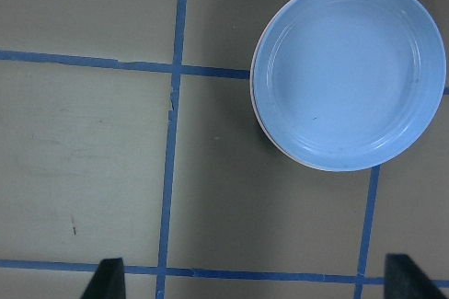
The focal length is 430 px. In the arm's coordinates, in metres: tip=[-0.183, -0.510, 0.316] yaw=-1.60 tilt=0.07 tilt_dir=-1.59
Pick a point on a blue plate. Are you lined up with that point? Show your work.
Blue plate: pixel (348, 69)
Where the gripper would land: (212, 131)
Gap right in the image ~ 0.154 m
Gap up in the image ~ 0.067 m
Image right, in the arm's axes = (cos(yaw), sin(yaw)) = (cos(-1.60), sin(-1.60)) = (-0.029, -1.000)
Image up, in the arm's axes = (-sin(yaw), cos(yaw)) = (1.000, -0.029)
Move = gap right * image right + gap up * image up = 0.154 * (-0.029, -1.000) + 0.067 * (1.000, -0.029) = (0.063, -0.156) m
Goal = tip + move = (-0.183, -0.510) + (0.063, -0.156) = (-0.120, -0.666) m
Length of the move = sqrt(0.063**2 + (-0.156)**2) = 0.168 m
Lined up (within 0.02 m)? 0.168 >= 0.02, so no
